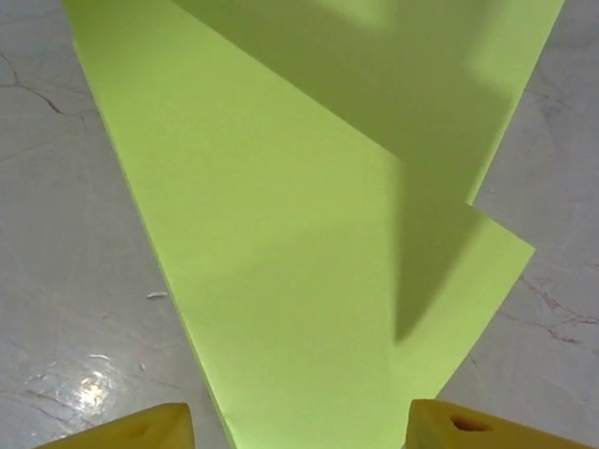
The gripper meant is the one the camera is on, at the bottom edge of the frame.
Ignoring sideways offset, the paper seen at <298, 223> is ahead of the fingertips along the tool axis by 2.8 cm.
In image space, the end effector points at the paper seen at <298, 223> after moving up.
